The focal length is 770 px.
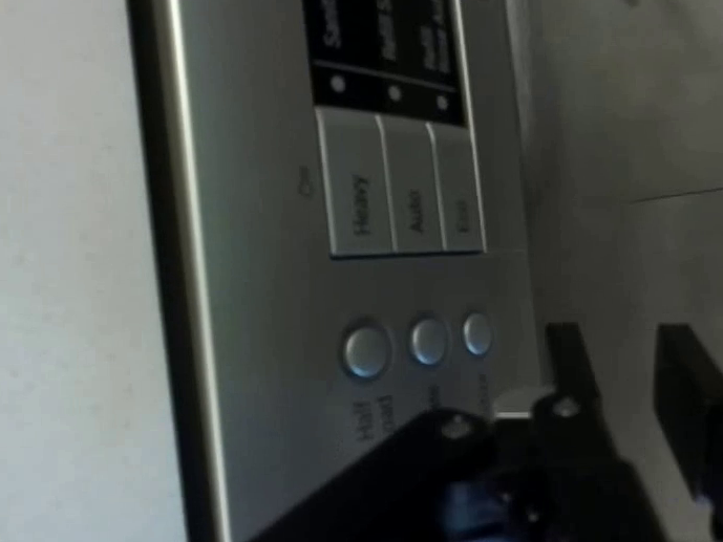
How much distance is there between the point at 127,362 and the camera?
0.121m

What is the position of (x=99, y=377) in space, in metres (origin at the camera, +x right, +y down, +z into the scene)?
(-0.037, 0.015, 0.118)

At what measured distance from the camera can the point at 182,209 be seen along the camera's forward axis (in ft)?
0.431

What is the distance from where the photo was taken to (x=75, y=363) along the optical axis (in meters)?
0.116

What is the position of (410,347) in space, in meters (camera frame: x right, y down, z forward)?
(0.010, 0.016, 0.158)

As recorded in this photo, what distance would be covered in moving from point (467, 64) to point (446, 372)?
2.88 inches

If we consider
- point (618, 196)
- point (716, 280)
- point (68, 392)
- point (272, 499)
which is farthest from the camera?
point (618, 196)

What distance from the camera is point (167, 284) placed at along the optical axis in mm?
129

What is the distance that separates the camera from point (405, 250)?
16.0cm

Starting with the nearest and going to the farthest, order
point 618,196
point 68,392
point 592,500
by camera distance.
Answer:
point 592,500
point 68,392
point 618,196

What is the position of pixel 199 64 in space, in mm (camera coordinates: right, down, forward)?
(-26, -34, 134)

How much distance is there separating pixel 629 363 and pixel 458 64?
82.4 cm

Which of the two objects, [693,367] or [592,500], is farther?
[693,367]

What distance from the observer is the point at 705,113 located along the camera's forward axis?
0.855 metres

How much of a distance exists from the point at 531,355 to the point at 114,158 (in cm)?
10.9

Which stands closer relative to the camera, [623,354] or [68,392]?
[68,392]

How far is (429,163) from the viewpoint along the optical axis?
0.168 meters

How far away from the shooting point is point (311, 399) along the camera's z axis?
5.57 inches

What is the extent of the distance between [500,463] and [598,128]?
0.888 meters

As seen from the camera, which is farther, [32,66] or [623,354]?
[623,354]

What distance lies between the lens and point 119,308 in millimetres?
121

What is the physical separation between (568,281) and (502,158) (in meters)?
0.817

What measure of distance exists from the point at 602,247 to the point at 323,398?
85.6cm
